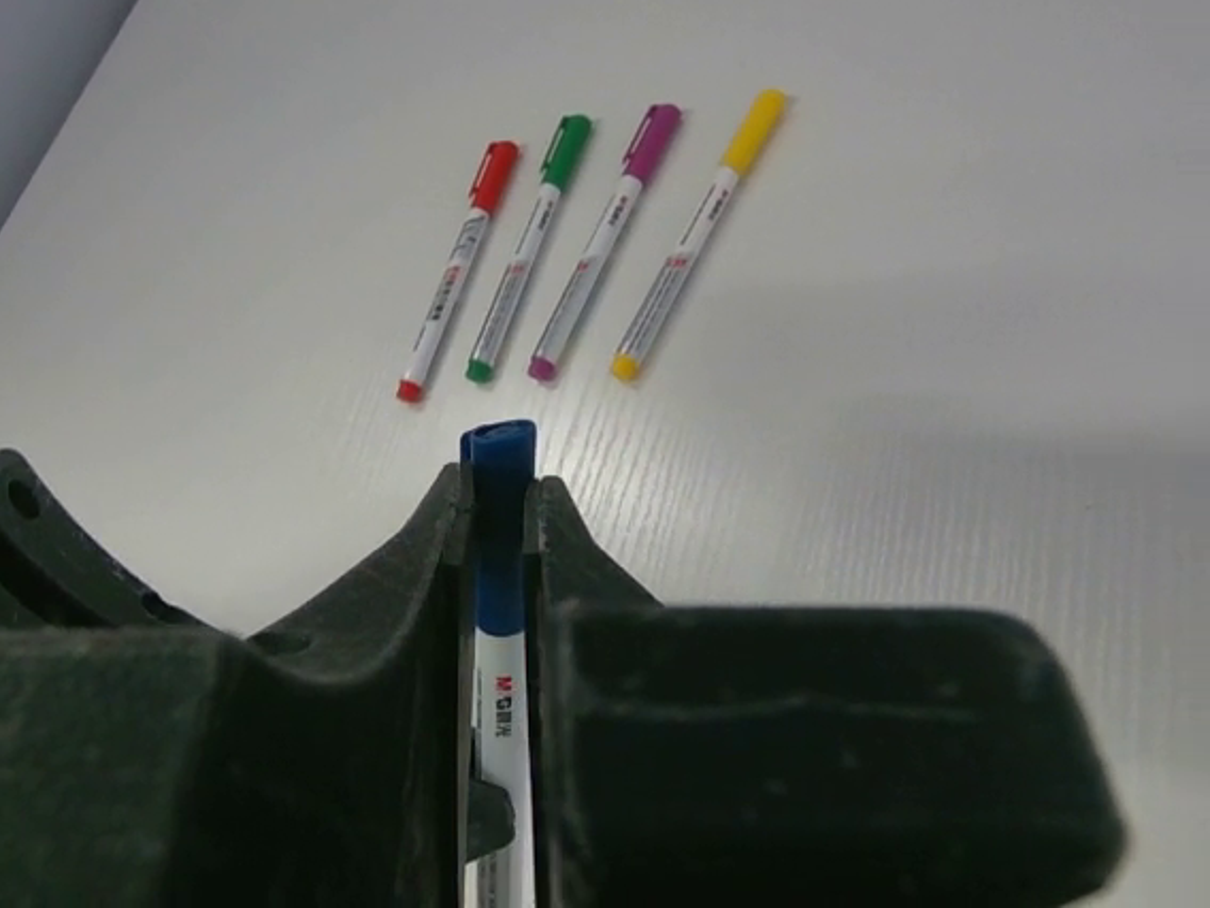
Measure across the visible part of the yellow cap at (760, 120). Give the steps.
Actual size: about 3.9 cm
Endpoints: (733, 168), (777, 92)
Size in the image = sqrt((777 - 733)^2 + (168 - 92)^2) = 88 px
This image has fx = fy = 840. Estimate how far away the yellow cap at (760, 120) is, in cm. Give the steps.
Distance = focal length * actual size / size in the image = 840 * 3.9 / 88 = 37.2 cm
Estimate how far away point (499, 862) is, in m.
0.175
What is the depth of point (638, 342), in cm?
33.3
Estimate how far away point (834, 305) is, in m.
0.311
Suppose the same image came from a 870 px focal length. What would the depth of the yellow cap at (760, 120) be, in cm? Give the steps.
Distance = focal length * actual size / size in the image = 870 * 3.9 / 88 = 38.6 cm
